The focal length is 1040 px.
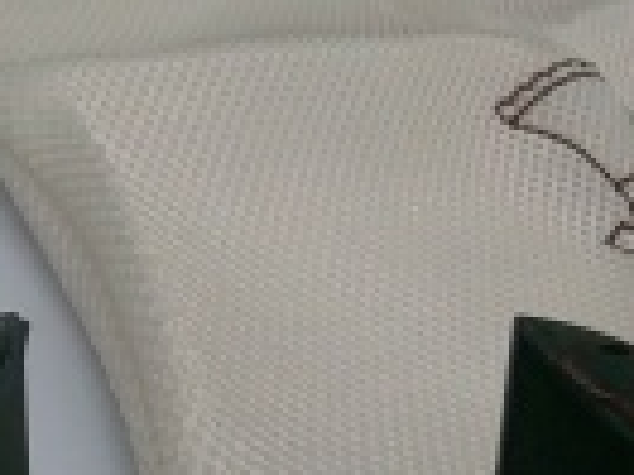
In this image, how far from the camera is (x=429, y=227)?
29.5 centimetres

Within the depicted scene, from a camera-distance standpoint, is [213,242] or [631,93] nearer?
[213,242]

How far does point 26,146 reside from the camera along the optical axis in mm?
253

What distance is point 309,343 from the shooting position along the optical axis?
24.4 centimetres

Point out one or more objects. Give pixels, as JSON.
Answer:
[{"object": "mesh bag", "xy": [492, 247]}]

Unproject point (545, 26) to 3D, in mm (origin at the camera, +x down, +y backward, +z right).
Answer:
(-69, -370, 74)

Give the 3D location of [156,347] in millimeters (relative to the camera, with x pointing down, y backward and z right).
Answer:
(23, -216, -34)

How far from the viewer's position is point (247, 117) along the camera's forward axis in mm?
284

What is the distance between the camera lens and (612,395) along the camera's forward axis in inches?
3.54

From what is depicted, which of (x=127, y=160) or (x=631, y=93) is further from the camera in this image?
(x=631, y=93)

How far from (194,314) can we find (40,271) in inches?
1.70

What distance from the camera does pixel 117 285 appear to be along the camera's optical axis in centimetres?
22.8

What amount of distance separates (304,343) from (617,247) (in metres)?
0.114

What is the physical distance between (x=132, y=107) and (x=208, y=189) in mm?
29

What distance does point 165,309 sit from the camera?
22.3 cm

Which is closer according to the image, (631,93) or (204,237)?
(204,237)

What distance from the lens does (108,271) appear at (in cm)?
23.1
